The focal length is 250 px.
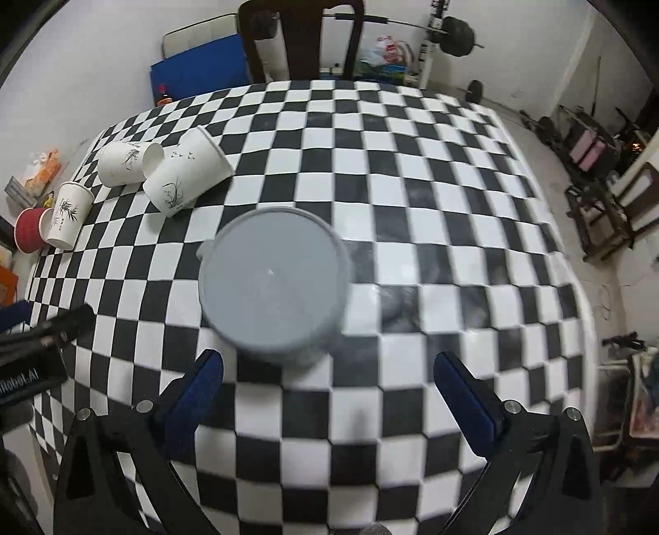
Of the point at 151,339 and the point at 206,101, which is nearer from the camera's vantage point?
the point at 151,339

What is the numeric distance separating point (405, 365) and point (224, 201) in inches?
7.73

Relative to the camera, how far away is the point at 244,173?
217 millimetres

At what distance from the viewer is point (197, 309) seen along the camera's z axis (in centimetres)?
16.8

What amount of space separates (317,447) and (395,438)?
50 mm

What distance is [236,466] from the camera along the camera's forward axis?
0.417 ft

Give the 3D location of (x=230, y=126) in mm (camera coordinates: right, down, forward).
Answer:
(-117, -183, 248)

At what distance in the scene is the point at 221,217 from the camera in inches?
7.77

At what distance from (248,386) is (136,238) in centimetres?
17.7

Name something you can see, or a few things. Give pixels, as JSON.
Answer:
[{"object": "dark chair", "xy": [300, 37]}, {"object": "handle", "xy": [204, 249]}]

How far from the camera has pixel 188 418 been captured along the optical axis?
7.0 cm

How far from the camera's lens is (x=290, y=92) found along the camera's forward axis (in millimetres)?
279

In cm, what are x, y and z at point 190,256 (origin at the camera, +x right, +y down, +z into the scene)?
(-11.0, -1.9, 18.4)

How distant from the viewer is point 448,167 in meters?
0.225

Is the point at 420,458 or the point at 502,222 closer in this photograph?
the point at 420,458

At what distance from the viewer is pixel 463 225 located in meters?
0.198

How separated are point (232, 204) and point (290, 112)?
0.152 metres

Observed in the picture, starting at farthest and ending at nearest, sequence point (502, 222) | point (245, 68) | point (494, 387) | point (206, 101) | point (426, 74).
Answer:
point (426, 74)
point (245, 68)
point (206, 101)
point (502, 222)
point (494, 387)
